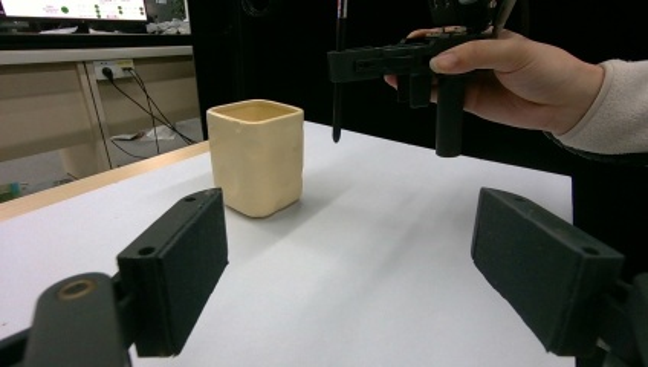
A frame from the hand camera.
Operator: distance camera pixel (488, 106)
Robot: 0.298 m.
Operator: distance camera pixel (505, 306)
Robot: 0.266 m.
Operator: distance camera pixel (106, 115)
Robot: 1.499 m.
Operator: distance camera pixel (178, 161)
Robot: 0.552 m.
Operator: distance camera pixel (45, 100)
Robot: 1.317 m.
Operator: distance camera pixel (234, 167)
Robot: 0.338 m.
